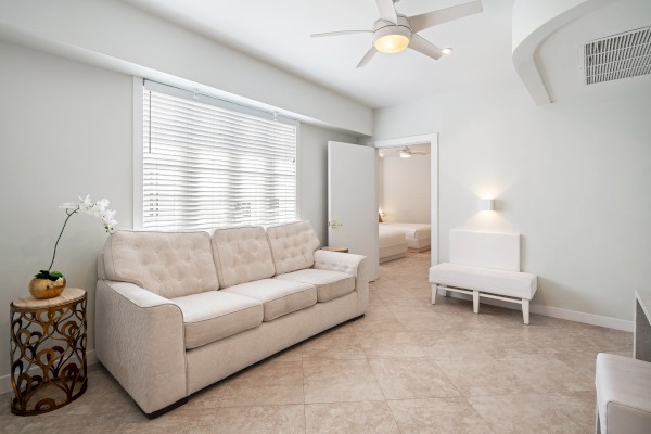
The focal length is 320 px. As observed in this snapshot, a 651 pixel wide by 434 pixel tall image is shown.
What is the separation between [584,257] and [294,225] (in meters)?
3.18

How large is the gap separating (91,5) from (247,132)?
1.69 m

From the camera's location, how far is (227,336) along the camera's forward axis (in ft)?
7.28

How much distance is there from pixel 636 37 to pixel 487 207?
2.13 metres

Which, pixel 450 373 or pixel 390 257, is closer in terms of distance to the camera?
pixel 450 373

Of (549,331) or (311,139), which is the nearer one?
(549,331)

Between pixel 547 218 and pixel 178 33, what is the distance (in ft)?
13.7

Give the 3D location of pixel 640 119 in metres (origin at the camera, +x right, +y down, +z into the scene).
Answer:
(3.03, -0.93, 3.04)

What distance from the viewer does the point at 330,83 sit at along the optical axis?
3973 millimetres

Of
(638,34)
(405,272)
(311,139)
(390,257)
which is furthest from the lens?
(390,257)

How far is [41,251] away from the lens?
223 centimetres

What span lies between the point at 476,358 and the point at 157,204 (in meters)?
3.04

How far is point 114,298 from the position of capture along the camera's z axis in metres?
2.11

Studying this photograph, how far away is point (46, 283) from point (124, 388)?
826mm

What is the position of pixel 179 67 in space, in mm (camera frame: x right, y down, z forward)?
(-1248, -1276, 2707)

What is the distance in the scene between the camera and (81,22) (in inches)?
84.9

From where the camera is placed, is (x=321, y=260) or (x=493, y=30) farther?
(x=321, y=260)

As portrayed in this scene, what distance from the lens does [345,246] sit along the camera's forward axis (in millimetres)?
4648

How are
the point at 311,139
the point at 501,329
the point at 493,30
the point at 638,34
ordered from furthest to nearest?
the point at 311,139 > the point at 501,329 > the point at 493,30 > the point at 638,34

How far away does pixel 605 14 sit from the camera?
5.86ft

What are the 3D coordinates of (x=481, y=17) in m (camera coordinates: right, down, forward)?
(1.23, -1.58, 2.51)

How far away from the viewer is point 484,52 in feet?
10.2

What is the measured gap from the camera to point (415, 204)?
9305 millimetres
